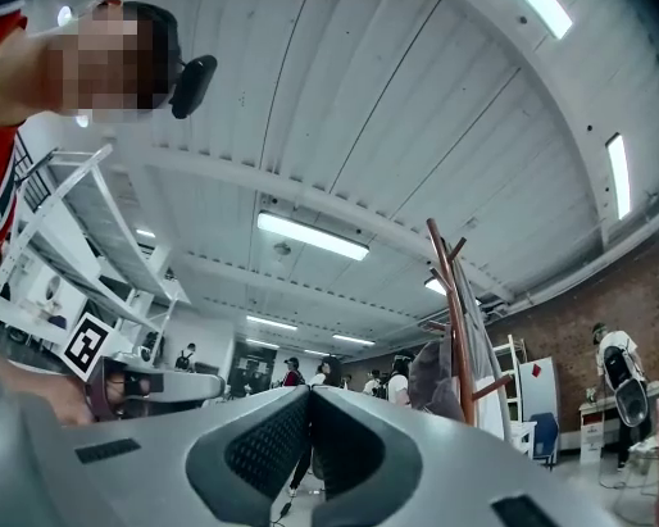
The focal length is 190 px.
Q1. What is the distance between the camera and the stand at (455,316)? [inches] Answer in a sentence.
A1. Measured from the camera, the stand at (455,316) is 17.5 in away.

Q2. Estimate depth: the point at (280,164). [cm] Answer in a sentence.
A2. The point at (280,164) lies at roughly 171.5 cm from the camera.

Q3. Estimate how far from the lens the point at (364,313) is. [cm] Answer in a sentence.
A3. From where the picture was taken, the point at (364,313) is about 396.1 cm away.

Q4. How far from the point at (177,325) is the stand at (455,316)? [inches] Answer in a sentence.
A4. A straight line from the stand at (455,316) to the point at (177,325) would be 216.5 in long.

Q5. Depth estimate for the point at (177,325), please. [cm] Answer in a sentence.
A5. The range from the camera to the point at (177,325) is 384.6 cm.

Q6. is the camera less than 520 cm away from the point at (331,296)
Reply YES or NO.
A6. YES

